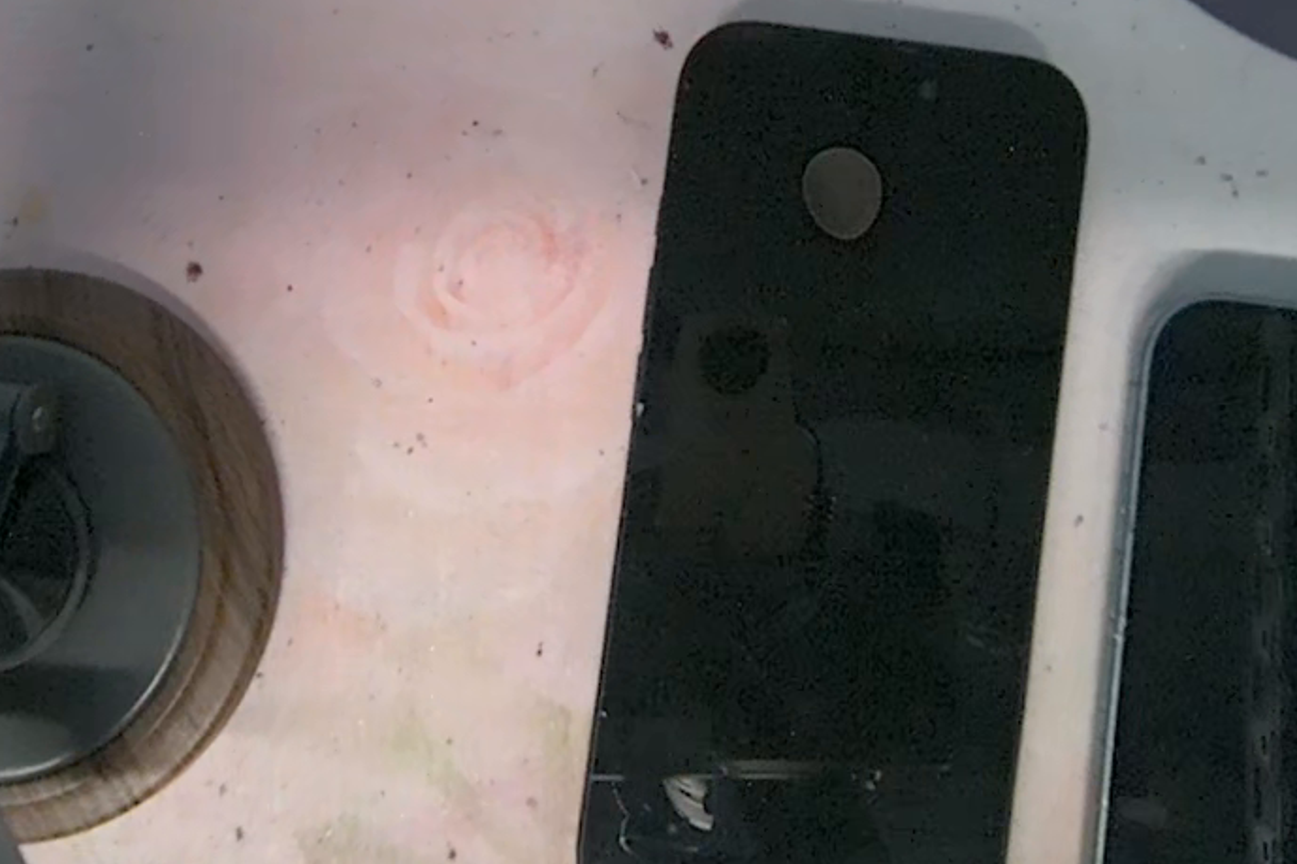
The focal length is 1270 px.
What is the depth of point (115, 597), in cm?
22.1
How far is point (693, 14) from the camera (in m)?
0.237
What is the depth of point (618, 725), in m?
0.220
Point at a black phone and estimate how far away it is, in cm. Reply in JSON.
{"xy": [814, 674], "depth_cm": 21.9}
